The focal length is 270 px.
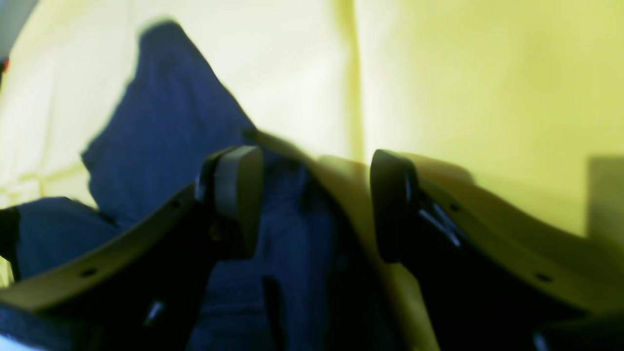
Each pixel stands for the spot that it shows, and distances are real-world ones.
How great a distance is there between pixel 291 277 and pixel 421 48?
139 millimetres

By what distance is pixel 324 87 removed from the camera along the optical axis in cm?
15.6

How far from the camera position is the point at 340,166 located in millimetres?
145

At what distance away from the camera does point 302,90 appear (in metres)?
0.164

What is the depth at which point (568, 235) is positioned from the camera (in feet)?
0.314

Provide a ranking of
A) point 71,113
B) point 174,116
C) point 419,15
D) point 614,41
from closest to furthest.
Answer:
point 614,41 < point 419,15 < point 174,116 < point 71,113

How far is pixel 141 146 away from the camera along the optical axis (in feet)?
0.808

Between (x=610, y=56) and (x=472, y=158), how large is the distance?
56mm

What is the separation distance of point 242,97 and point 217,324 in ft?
0.509

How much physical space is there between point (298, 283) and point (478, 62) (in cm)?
14.0

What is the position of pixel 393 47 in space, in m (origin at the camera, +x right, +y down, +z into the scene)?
(0.041, -0.066, 0.136)

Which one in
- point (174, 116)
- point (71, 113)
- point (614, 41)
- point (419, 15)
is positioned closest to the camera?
point (614, 41)

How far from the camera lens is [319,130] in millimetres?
155

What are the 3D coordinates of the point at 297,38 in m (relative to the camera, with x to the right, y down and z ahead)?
(-0.010, -0.088, 0.170)

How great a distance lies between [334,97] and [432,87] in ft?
0.169

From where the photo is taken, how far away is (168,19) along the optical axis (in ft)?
0.810

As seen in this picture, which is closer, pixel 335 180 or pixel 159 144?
pixel 335 180

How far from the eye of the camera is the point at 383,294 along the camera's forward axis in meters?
0.128

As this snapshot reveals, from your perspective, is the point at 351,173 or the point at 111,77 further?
the point at 111,77

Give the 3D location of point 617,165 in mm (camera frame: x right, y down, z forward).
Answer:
(105, -4, 90)

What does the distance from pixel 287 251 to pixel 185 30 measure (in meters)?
0.210

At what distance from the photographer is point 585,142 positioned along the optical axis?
94 millimetres

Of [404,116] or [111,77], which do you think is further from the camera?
[111,77]
